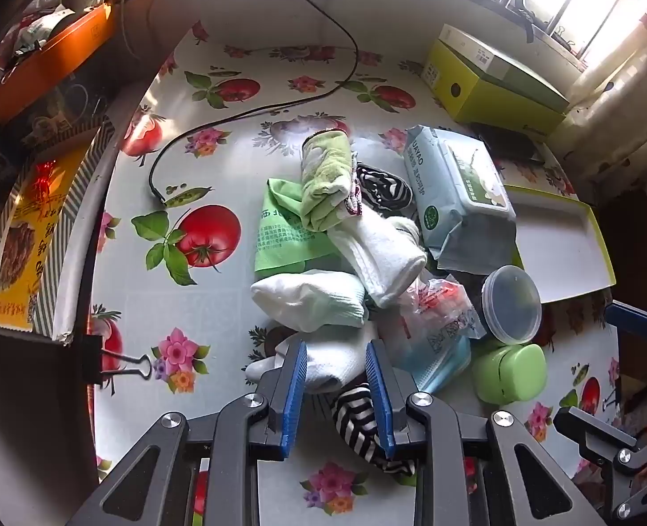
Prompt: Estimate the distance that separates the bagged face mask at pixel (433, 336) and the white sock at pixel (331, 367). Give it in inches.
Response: Approximately 3 in

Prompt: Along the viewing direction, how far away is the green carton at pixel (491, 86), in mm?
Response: Approximately 294 mm

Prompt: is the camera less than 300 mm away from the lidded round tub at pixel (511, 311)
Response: Yes

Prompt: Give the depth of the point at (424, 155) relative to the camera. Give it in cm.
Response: Approximately 26 cm

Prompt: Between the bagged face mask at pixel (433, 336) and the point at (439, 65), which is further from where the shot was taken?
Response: The point at (439, 65)

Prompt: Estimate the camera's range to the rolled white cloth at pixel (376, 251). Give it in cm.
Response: Approximately 20 cm

